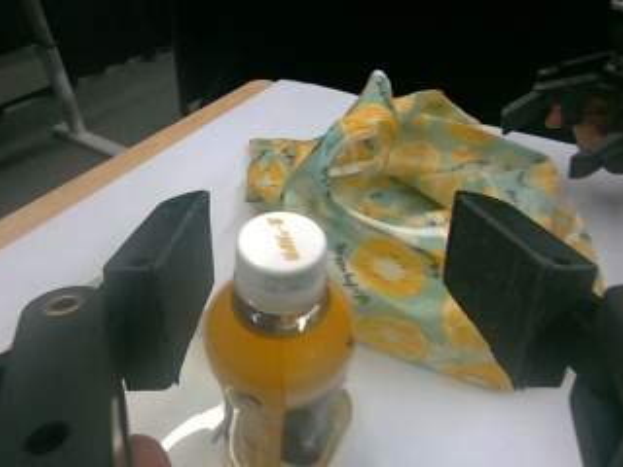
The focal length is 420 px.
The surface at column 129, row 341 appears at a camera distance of 8 cm.
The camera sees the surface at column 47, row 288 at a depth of 33 cm.
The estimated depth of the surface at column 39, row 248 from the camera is 37 cm.
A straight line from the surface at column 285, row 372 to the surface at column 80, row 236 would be 32 cm long.
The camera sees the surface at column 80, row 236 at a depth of 38 cm.
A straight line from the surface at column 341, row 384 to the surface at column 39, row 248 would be 33 cm long.
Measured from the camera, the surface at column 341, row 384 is 16 cm away.
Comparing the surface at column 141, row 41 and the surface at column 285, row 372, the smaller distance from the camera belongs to the surface at column 285, row 372.
